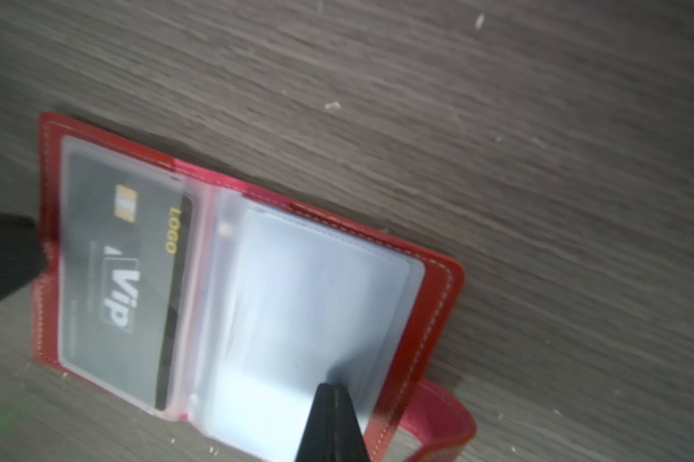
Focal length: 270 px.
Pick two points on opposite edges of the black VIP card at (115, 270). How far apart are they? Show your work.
Physical size ≈ 9.0 cm
Edge pixels: (101, 384), (130, 159)
Size in pixels = √((130 − 101)² + (384 − 159)²) = 227 px
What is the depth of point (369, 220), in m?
0.086
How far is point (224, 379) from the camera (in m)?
0.101
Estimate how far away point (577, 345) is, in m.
0.081
